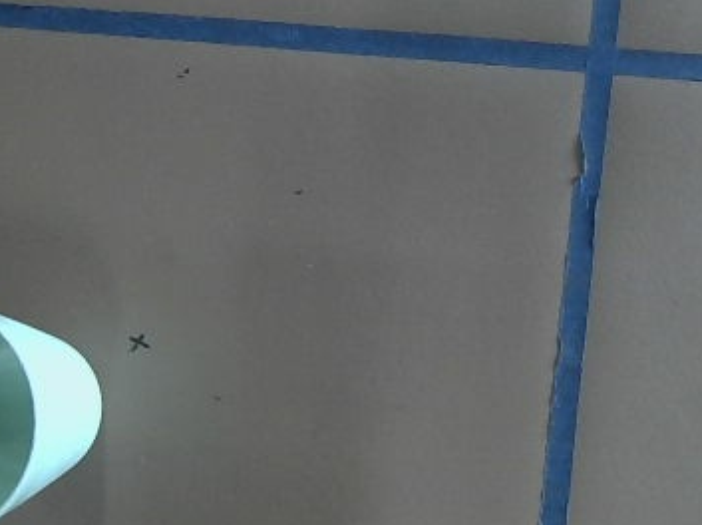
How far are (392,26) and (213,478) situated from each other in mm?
186

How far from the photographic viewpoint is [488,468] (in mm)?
341

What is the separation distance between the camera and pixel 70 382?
1.038 ft

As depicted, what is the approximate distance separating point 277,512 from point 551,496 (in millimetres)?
104

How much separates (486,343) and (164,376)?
0.124m

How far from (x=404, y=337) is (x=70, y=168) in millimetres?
146

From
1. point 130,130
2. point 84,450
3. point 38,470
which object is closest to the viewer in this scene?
point 38,470

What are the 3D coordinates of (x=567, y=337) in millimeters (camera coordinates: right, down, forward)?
(82, 28, 343)

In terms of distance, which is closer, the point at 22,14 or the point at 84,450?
the point at 84,450

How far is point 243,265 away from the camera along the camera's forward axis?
0.356 metres

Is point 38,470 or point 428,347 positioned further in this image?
point 428,347

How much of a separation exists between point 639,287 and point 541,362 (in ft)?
0.151

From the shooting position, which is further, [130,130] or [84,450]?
[130,130]

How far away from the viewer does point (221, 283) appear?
356 mm

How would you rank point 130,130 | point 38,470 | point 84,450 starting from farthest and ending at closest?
point 130,130, point 84,450, point 38,470

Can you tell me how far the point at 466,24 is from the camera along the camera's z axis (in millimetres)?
358

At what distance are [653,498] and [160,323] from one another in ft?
0.651

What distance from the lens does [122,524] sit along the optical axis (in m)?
0.350

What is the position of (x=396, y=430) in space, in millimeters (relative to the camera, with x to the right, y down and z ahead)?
(17, 64, 345)

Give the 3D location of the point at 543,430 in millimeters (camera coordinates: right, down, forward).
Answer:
(73, 63, 341)

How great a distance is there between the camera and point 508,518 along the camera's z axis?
33.9cm

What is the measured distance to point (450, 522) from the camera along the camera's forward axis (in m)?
0.340

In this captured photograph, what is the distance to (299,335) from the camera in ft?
1.154
